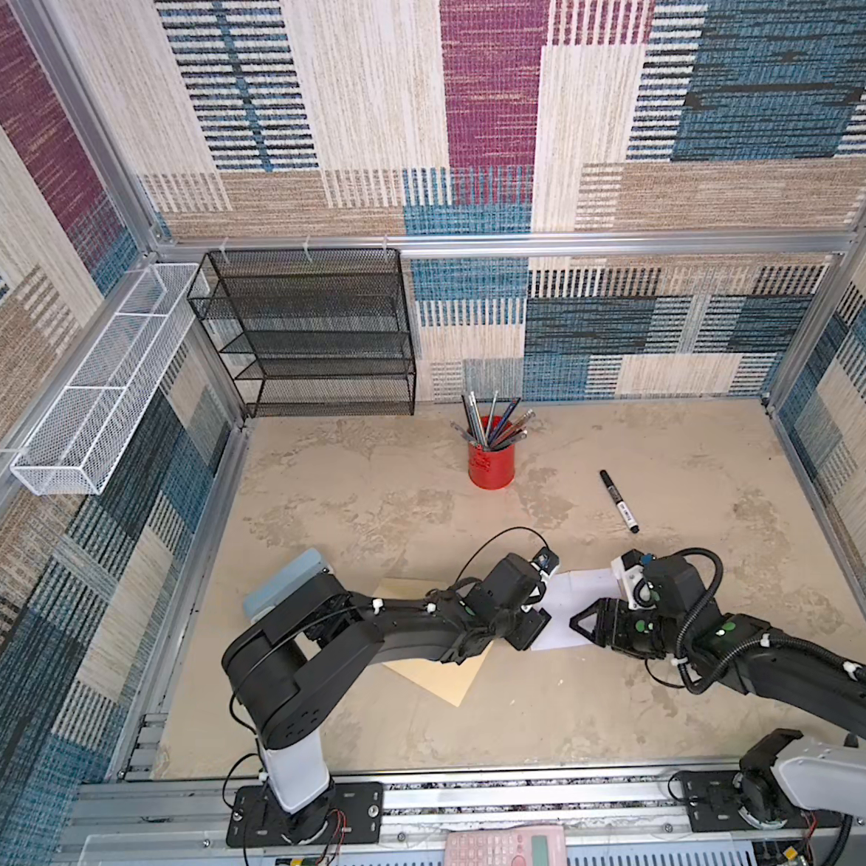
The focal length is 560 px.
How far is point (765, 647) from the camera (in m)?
0.603
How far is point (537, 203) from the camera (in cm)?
92.2
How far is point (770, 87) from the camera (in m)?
0.788
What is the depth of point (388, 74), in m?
0.764
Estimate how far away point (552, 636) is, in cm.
88.8
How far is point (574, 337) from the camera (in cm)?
115.0
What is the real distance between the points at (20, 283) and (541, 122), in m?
0.721
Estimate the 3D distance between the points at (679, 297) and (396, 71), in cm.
62.2
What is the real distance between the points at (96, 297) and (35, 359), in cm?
15.6
